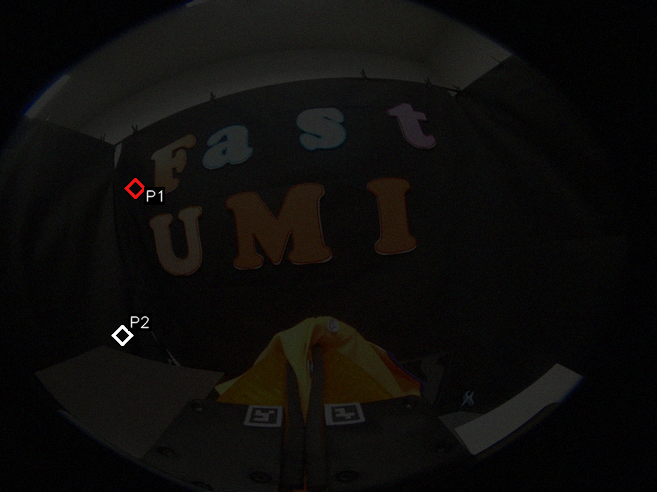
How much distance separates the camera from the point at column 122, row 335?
About 67.3cm
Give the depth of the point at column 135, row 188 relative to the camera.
About 86.2cm
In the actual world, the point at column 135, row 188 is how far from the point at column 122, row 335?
About 92.7cm
